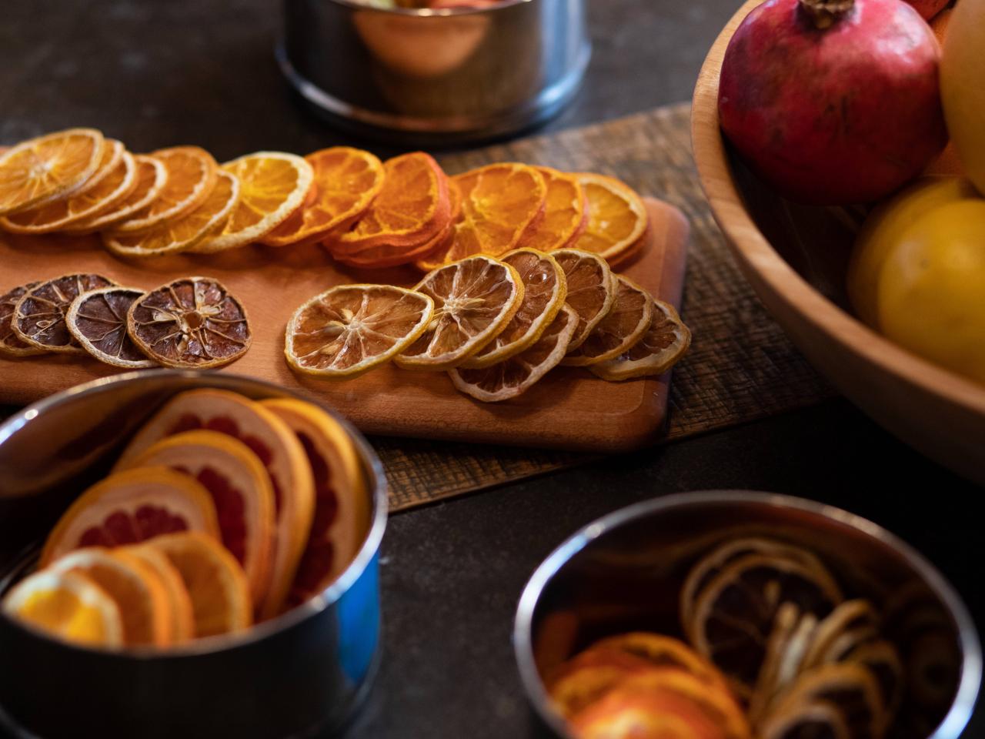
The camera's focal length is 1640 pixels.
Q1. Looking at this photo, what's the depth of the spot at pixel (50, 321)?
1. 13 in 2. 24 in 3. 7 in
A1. 2

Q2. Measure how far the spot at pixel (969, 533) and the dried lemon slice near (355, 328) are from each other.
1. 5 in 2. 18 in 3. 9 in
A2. 3

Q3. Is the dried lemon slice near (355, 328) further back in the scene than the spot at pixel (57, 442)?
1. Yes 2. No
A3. 1

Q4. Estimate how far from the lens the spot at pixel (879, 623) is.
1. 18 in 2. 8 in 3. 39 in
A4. 1

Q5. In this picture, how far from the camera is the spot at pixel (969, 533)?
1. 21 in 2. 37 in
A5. 1

